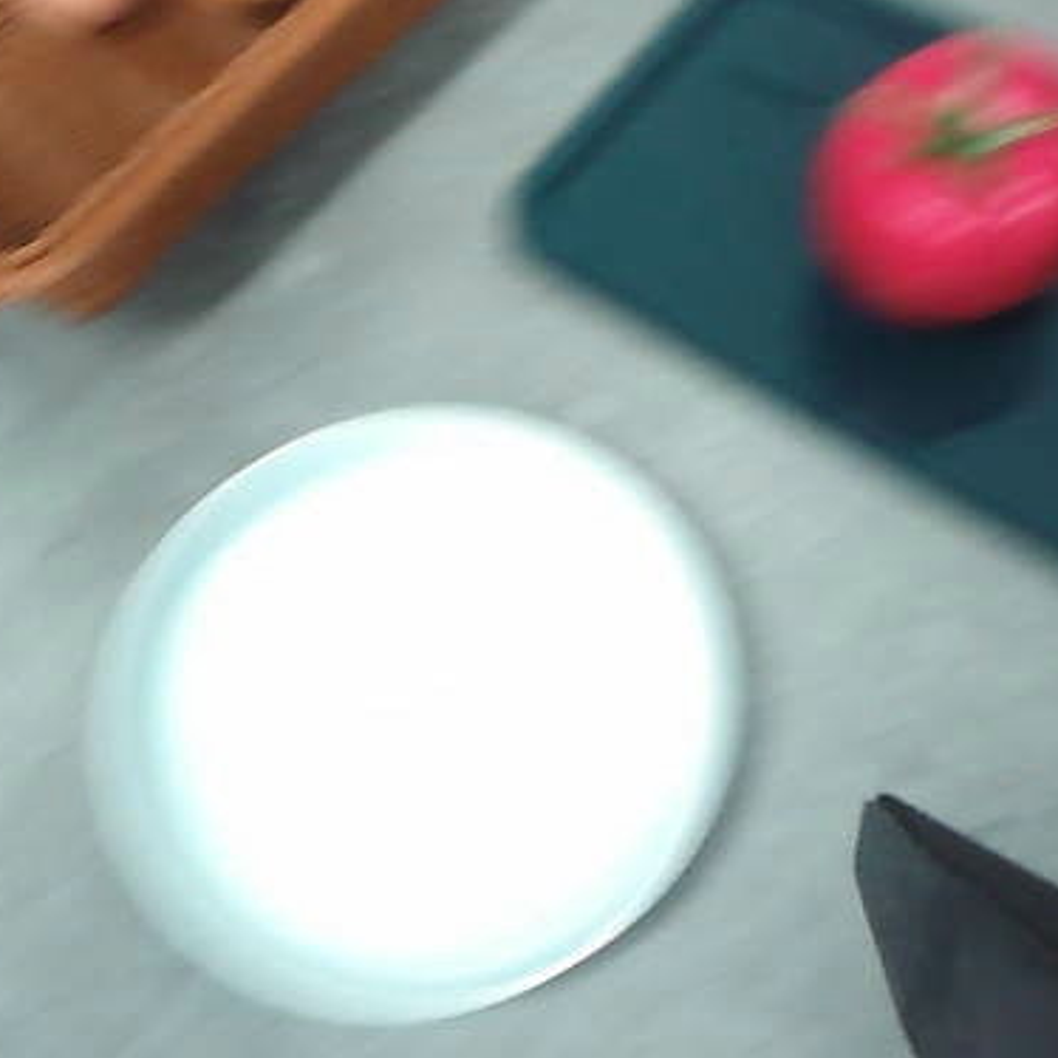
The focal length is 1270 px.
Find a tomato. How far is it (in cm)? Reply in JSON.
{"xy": [966, 171], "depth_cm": 35.3}
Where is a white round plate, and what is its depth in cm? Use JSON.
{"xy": [417, 705], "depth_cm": 38.4}
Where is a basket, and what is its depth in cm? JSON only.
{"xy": [29, 162], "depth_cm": 51.4}
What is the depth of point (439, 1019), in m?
0.348
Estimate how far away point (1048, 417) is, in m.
0.381
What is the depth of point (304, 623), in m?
0.403
